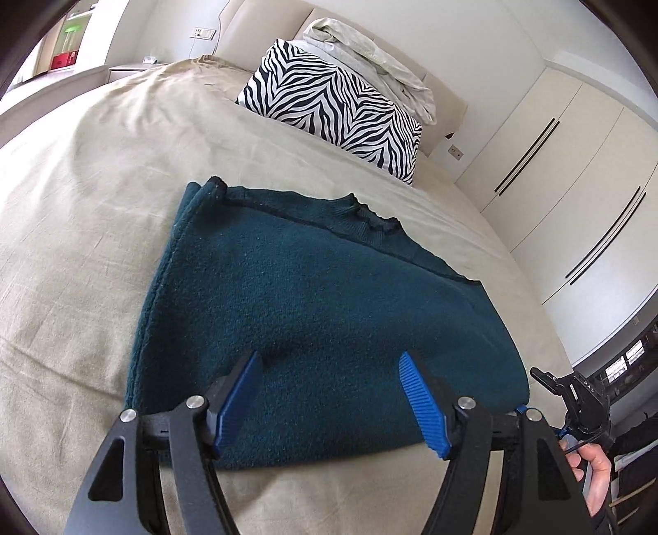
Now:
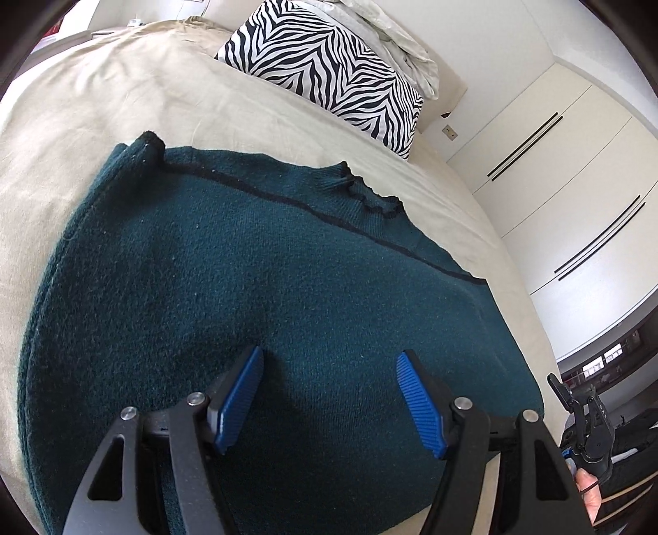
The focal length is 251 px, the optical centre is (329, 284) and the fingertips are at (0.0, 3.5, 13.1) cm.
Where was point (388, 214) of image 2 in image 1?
[388, 231]
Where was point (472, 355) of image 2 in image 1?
[467, 346]
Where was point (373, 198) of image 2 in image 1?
[376, 220]
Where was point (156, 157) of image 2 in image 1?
[223, 194]
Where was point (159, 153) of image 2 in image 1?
[224, 192]
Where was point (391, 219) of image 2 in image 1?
[391, 235]
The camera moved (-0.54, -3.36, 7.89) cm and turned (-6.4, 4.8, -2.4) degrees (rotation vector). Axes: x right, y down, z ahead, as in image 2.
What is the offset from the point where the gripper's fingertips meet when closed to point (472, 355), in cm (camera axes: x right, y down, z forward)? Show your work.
Match in image 1: (467, 346)
Lens distortion: too large to triangulate
Depth ~ 20.3 cm
Right of the camera ~ 13.6 cm
Down from the camera ~ 6.7 cm
Offset = (right, down, depth) - fingertips = (13.6, 6.7, 20.3) - (0.0, 3.5, 13.1) = (13.6, 3.2, 7.2) cm
If I closed now, would that point be between the fingertips? no
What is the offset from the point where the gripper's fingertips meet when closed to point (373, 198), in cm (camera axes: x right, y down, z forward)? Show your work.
Match in image 1: (376, 220)
Lens distortion: small
With the camera's turn undone = (376, 220) rotated by (6.4, -4.8, 2.4) degrees = (359, 192)
Shift in x = 359 - 373 = -14 px
Pixels from centre = 359 - 329 = 30 px
Depth = (focal length * move right - pixels from centre * move ahead) / shift = (251 * (-0.54) - 30 * 7.89) / (-14) = (-135.54 - 236.7) / (-14) = -372.24 / (-14) = 26.6 cm
Right of the camera ~ 4.9 cm
Down from the camera ~ -9.6 cm
Offset = (right, down, depth) - fingertips = (4.9, -9.6, 26.6) - (0.0, 3.5, 13.1) = (4.9, -13.1, 13.5) cm
If I closed now, would that point be between the fingertips? no
